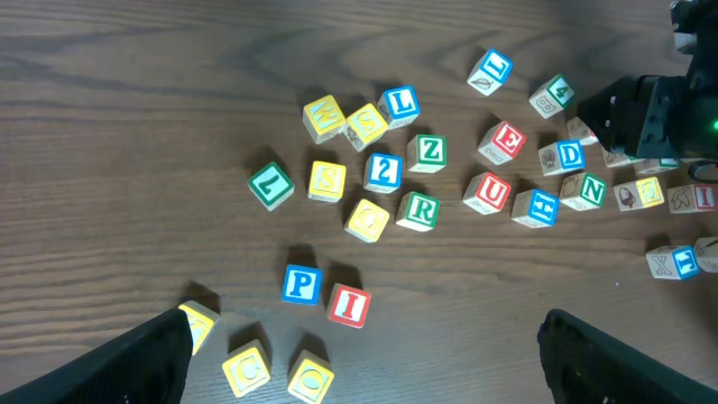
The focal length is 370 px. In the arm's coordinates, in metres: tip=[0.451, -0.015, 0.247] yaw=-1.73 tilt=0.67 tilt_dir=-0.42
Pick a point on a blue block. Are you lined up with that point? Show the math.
Blue block: pixel (303, 276)
Going straight down, the gripper lands at: (305, 290)
Offset right in the image ≈ -0.003 m
Offset up in the image ≈ 0.011 m
Image right, in the arm's axes = (cos(yaw), sin(yaw)) = (cos(-1.73), sin(-1.73)) = (-0.159, -0.987)
Image up, in the arm's axes = (-sin(yaw), cos(yaw)) = (0.987, -0.159)
Move = offset right · image right + offset up · image up = -0.003 · (-0.159, -0.987) + 0.011 · (0.987, -0.159) = (0.011, 0.001) m
Goal = tip + move = (0.451, -0.015) + (0.011, 0.001) = (0.462, -0.014) m
Distance to move = √(0.011² + 0.001²) = 0.011 m
Lined up (within 0.02 m)? 0.011 < 0.02, so yes
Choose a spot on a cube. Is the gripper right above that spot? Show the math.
Cube: pixel (489, 73)
Going straight down, the gripper lands at: (305, 290)
Offset right in the image ≈ 0.180 m
Offset up in the image ≈ 0.220 m
Image right, in the arm's axes = (cos(yaw), sin(yaw)) = (cos(-1.73), sin(-1.73)) = (-0.159, -0.987)
Image up, in the arm's axes = (-sin(yaw), cos(yaw)) = (0.987, -0.159)
Move = offset right · image right + offset up · image up = 0.180 · (-0.159, -0.987) + 0.220 · (0.987, -0.159) = (0.189, -0.213) m
Goal = tip + move = (0.451, -0.015) + (0.189, -0.213) = (0.640, -0.228) m
Distance to move = √(0.189² + (-0.213)²) = 0.285 m
Lined up (within 0.02 m)? 0.285 ≥ 0.02, so no
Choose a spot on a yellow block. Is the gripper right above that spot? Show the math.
Yellow block: pixel (245, 368)
Going straight down, the gripper lands at: (305, 290)
Offset right in the image ≈ -0.046 m
Offset up in the image ≈ -0.062 m
Image right, in the arm's axes = (cos(yaw), sin(yaw)) = (cos(-1.73), sin(-1.73)) = (-0.159, -0.987)
Image up, in the arm's axes = (-sin(yaw), cos(yaw)) = (0.987, -0.159)
Move = offset right · image right + offset up · image up = -0.046 · (-0.159, -0.987) + (-0.062) · (0.987, -0.159) = (-0.054, 0.055) m
Goal = tip + move = (0.451, -0.015) + (-0.054, 0.055) = (0.397, 0.040) m
Distance to move = √((-0.054)² + 0.055²) = 0.077 m
Lined up (within 0.02 m)? 0.077 ≥ 0.02, so no
